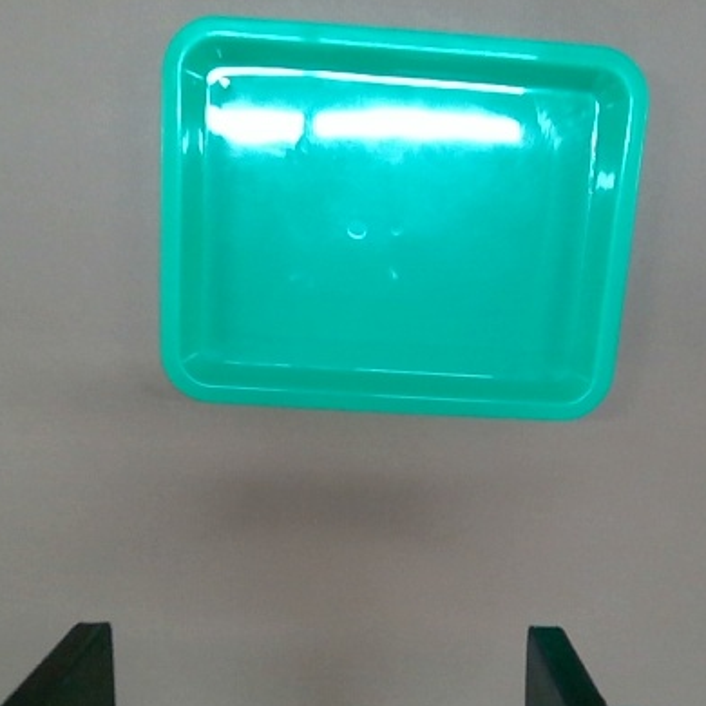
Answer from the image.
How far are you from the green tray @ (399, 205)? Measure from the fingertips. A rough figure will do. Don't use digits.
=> forty centimetres
